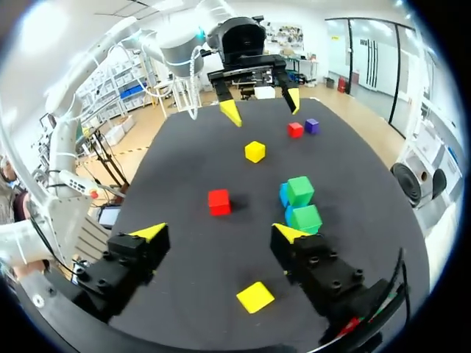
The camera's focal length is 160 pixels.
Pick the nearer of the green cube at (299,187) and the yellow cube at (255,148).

the green cube

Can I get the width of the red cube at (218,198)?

3.1 cm

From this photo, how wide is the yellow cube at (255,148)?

4.3 cm

